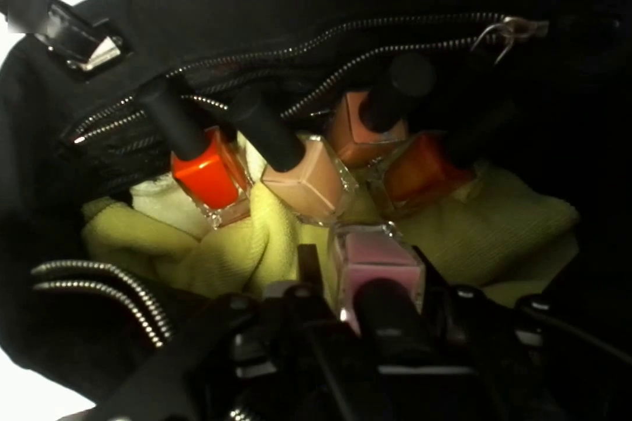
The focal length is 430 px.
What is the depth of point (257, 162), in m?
0.206
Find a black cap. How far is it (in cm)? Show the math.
Pixel: (254, 118)
Edges: (236, 97), (298, 164)
Size in pixels = sqrt((298 - 236)**2 + (164 - 97)**2) = 91 px
Real size ~ 3.8 cm
Depth = focal length * real size / size in pixels = 430 * 3.8 / 91 = 18.0 cm
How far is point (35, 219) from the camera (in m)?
0.187
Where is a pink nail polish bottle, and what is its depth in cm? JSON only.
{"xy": [371, 256], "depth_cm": 14.6}
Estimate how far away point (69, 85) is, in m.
0.170
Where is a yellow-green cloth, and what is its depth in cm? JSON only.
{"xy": [478, 234], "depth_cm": 21.0}
